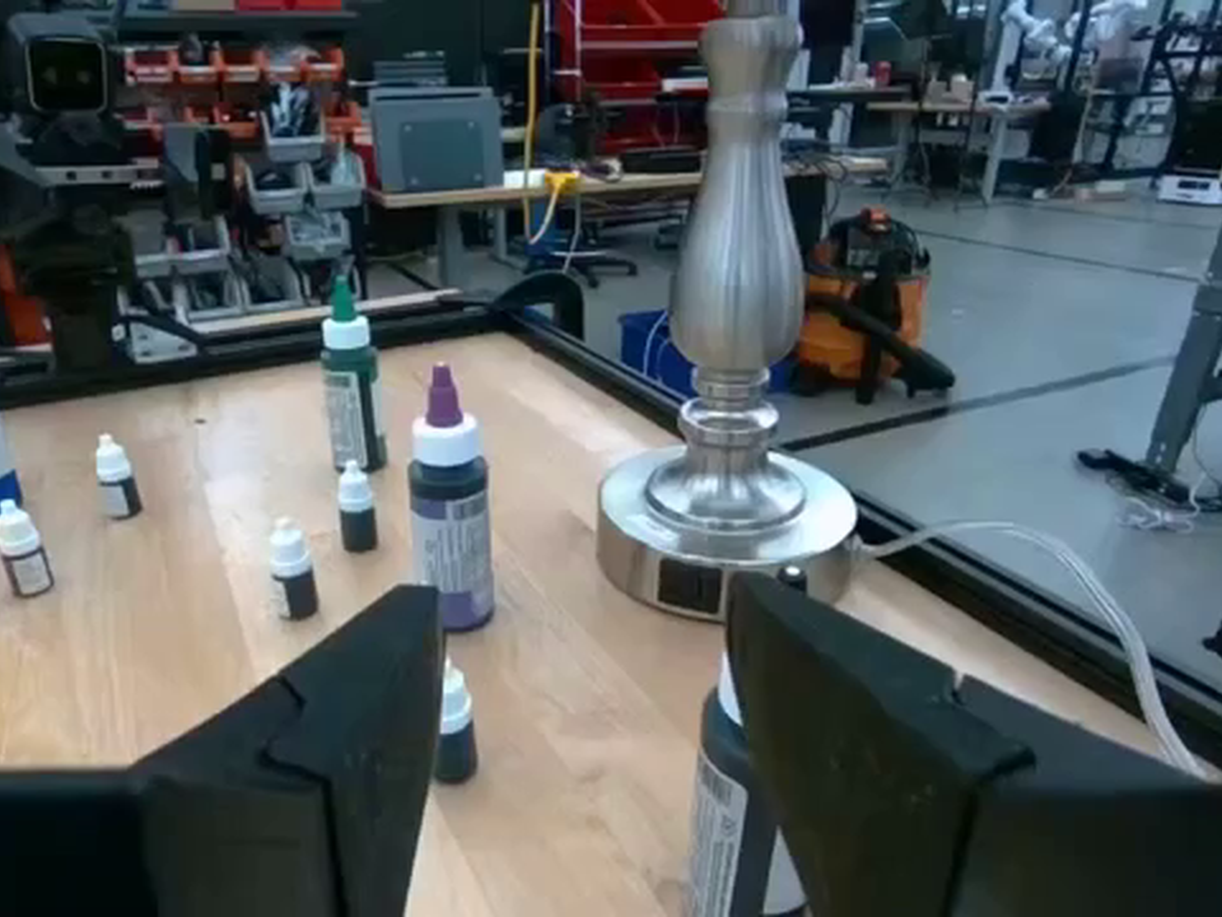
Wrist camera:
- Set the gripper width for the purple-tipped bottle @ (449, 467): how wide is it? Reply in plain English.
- 3.1 centimeters, roughly.
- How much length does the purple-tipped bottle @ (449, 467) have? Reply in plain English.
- It comes to about 11.8 centimeters.
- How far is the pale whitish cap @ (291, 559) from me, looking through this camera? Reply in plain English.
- About 37.1 centimeters.
